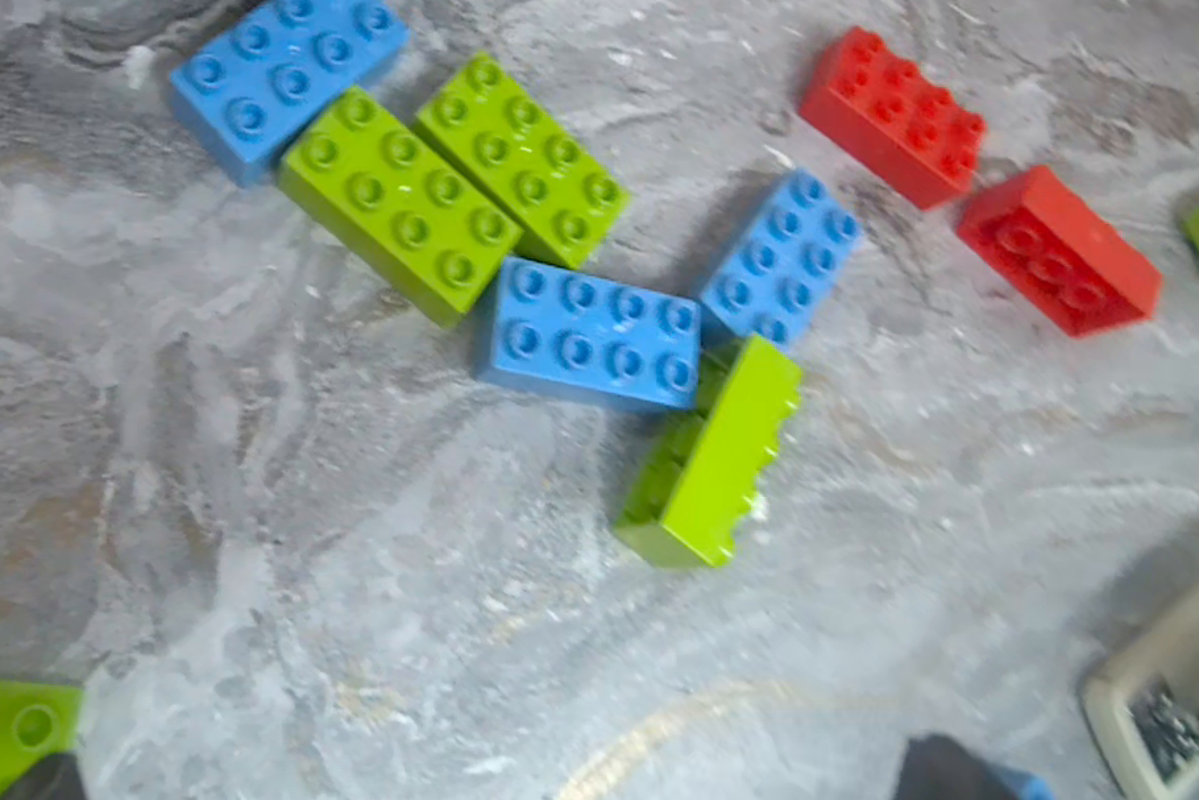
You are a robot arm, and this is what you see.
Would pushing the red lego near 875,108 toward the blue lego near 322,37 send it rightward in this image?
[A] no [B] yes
A
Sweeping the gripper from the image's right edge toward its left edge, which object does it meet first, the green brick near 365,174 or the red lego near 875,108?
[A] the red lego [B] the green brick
A
